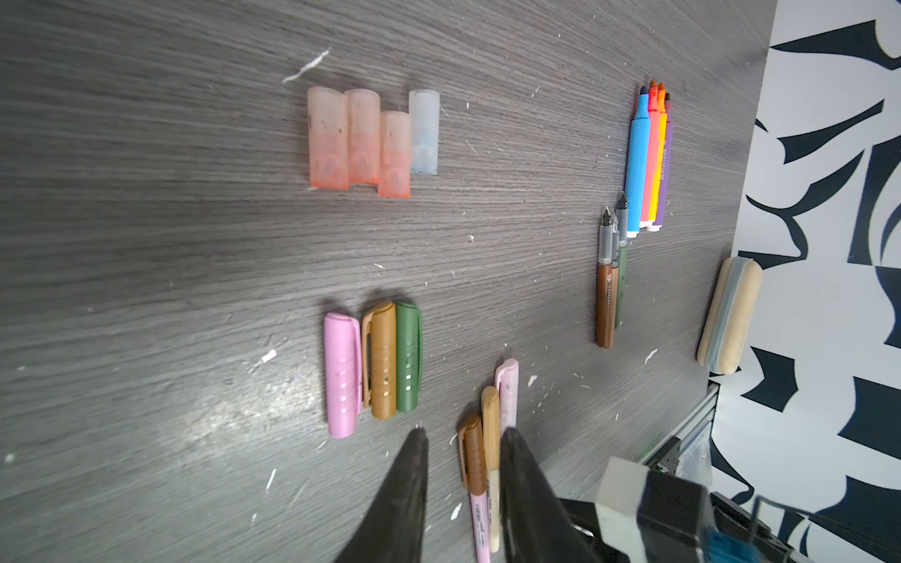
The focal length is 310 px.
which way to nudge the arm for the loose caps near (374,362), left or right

Left

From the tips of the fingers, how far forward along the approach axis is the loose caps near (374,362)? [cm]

About 6.3 cm

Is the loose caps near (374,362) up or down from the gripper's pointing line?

Down

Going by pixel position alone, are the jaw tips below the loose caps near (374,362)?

Yes

